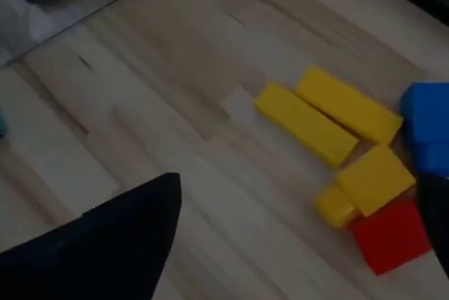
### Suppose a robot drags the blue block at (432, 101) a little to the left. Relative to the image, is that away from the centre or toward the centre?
Toward the centre

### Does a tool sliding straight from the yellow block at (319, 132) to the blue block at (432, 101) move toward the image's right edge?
Yes

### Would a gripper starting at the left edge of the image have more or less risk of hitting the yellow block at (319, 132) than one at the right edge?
Less

